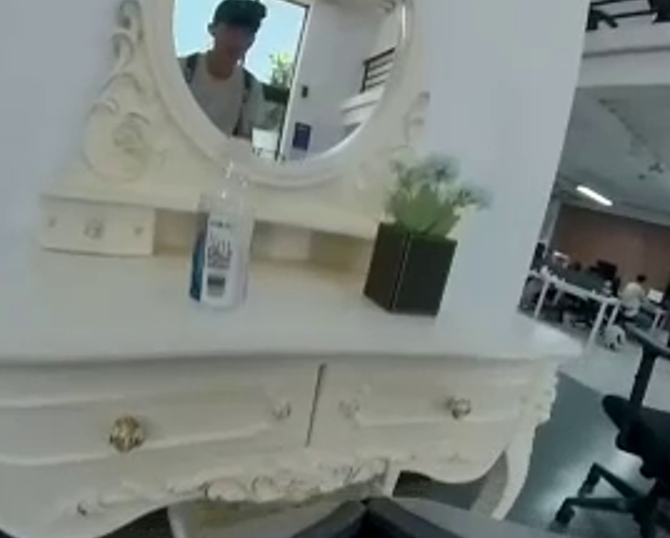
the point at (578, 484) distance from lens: 128 centimeters
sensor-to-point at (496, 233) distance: 103 centimeters
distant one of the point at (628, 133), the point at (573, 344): The point at (628, 133)
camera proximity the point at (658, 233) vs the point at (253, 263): The point at (253, 263)
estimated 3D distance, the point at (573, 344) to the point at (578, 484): 121 centimeters
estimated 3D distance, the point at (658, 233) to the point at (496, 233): 587 centimeters
